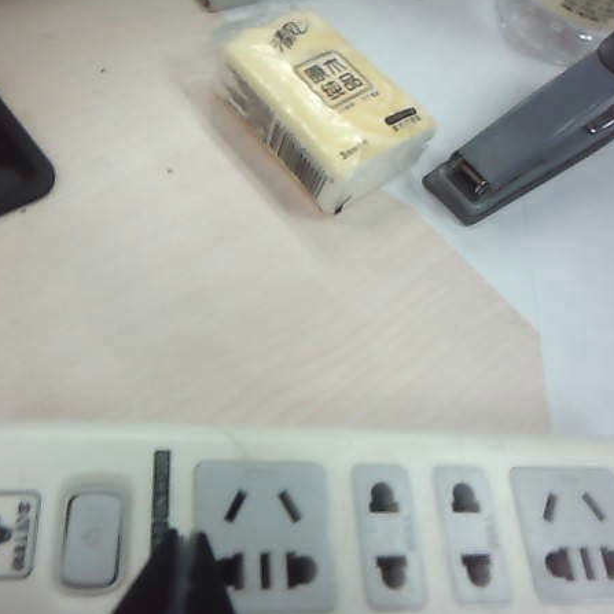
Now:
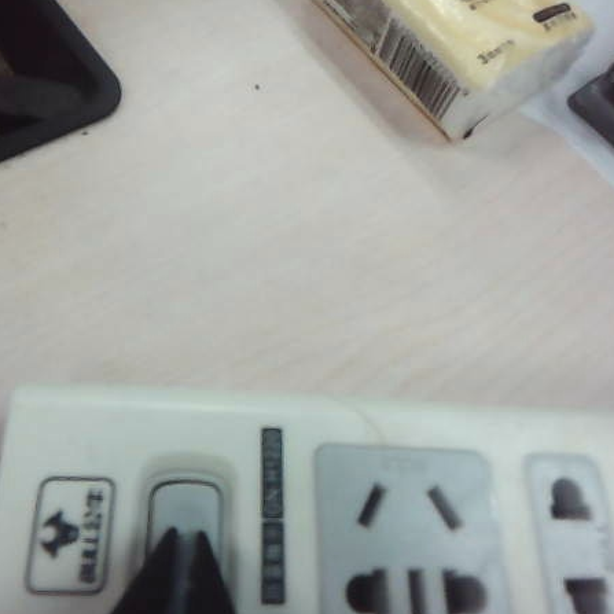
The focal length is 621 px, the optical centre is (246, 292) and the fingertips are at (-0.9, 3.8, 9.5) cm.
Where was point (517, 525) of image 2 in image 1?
[343, 517]
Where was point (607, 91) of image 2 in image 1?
[450, 174]
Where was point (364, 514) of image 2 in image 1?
[230, 513]
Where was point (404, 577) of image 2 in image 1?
[257, 558]
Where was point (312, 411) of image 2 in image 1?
[194, 436]
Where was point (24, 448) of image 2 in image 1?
out of view
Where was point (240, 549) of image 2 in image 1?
[134, 543]
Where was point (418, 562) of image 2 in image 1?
[268, 547]
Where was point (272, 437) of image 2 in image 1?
[163, 457]
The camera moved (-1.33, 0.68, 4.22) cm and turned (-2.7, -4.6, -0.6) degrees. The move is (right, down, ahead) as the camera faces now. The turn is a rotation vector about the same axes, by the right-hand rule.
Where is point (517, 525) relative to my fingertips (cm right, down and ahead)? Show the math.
Match in image 1: (343, 517)
Lens distortion: small
With the camera's turn undone = (343, 517) rotated by (2.7, 4.6, 0.6) degrees = (391, 489)
Parallax in x = 391 - 517 = -126 px
Pixels from centre = 391 - 246 = 145 px
Depth = (focal length · move right - pixels from centre · move ahead) / parallax = (621 · (-1.33) - 145 · 4.22) / (-126) = (-825.93 - 611.9) / (-126) = -1437.83 / (-126) = 11.4 cm
Right of the camera = (x - centre x) · depth / focal length = (517 - 246) · 11.4 / 621 = 5.0 cm
Down from the camera = (y - centre y) · depth / focal length = (525 - 292) · 11.4 / 621 = 4.3 cm
From the fingertips = (right, down, depth) - fingertips = (5.0, 4.3, 11.4) - (-0.9, 3.8, 9.5) = (5.9, 0.5, 1.9) cm
If I closed now, would that point be between the fingertips? no
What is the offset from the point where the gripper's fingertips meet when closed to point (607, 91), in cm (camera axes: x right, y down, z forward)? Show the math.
Match in image 1: (450, 174)
Lens distortion: small
With the camera's turn undone = (450, 174) rotated by (2.7, 4.6, 0.6) degrees = (511, 142)
Parallax in x = 511 - 607 = -96 px
Pixels from centre = 511 - 246 = 265 px
Depth = (focal length · move right - pixels from centre · move ahead) / parallax = (621 · (-1.33) - 265 · 4.22) / (-96) = (-825.93 - 1118.3) / (-96) = -1944.23 / (-96) = 20.3 cm
Right of the camera = (x - centre x) · depth / focal length = (607 - 246) · 20.3 / 621 = 11.8 cm
Down from the camera = (y - centre y) · depth / focal length = (91 - 292) · 20.3 / 621 = -6.6 cm
From the fingertips = (right, down, depth) - fingertips = (11.8, -6.6, 20.3) - (-0.9, 3.8, 9.5) = (12.7, -10.4, 10.8) cm
If I closed now, would that point be between the fingertips? no
